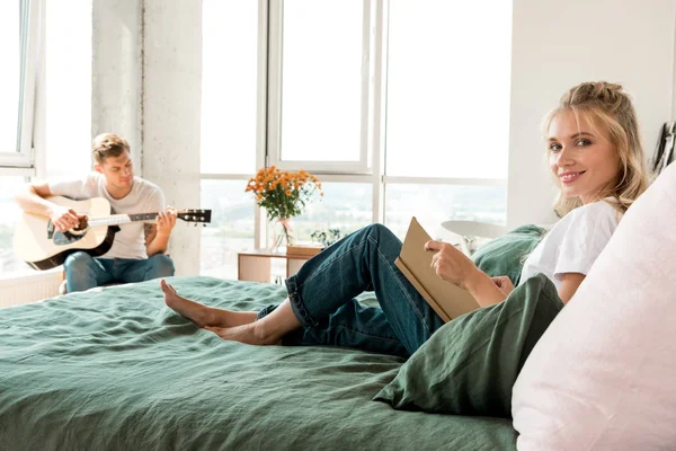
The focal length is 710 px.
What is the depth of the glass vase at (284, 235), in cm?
464.1
